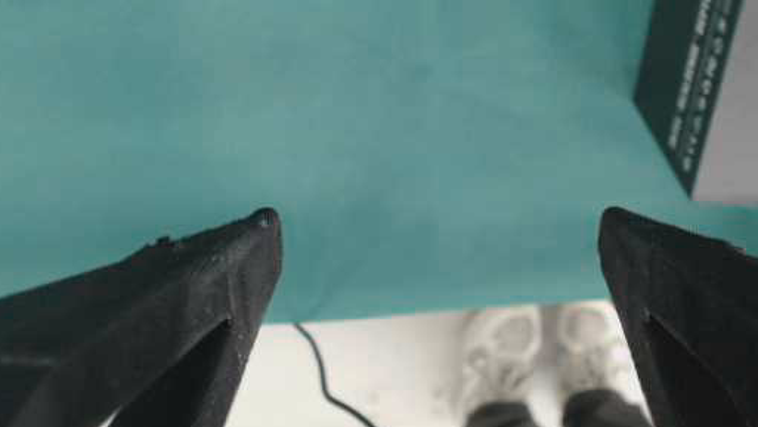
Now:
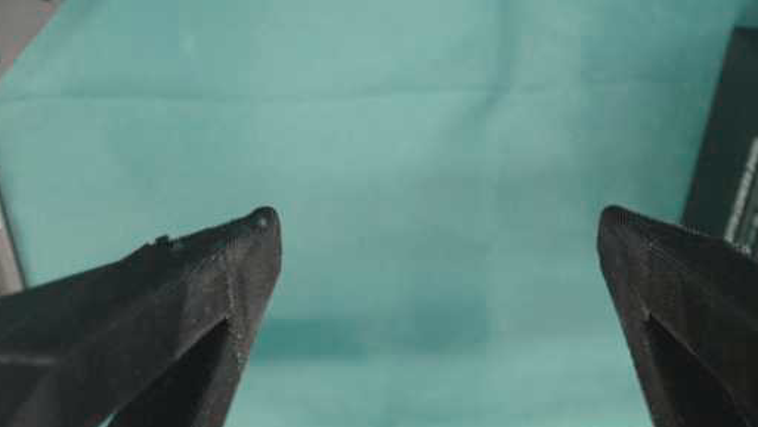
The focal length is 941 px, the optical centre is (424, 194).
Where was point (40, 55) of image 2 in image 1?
out of view
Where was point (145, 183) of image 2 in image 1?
out of view
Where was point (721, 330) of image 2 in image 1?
on the gripper
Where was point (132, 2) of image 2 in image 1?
out of view
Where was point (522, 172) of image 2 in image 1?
out of view
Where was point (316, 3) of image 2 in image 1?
out of view
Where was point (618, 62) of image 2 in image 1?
out of view
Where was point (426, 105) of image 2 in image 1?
out of view
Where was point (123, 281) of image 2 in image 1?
on the gripper
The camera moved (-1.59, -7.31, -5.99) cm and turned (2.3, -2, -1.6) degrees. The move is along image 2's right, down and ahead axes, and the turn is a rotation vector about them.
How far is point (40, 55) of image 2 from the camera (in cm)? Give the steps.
In image 1: out of view, so can't triangulate
Estimated depth ≈ 42.2 cm
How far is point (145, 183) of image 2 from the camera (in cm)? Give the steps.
In image 1: out of view, so can't triangulate
Estimated depth ≈ 46.1 cm
